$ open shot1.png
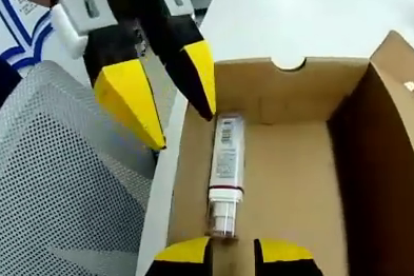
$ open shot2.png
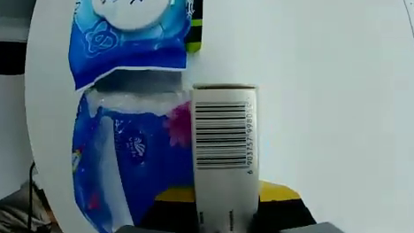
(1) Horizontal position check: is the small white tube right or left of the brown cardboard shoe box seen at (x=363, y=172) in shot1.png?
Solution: left
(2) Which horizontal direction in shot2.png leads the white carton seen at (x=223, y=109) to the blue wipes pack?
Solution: left
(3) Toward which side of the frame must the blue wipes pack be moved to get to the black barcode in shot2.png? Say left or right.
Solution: right
